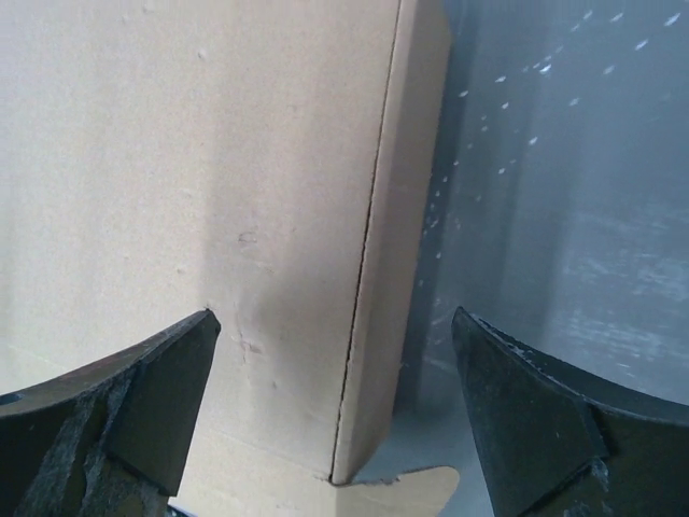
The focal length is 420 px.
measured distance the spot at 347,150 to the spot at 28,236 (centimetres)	17.9
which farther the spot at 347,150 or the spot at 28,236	spot at 28,236
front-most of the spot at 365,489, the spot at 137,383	spot at 137,383
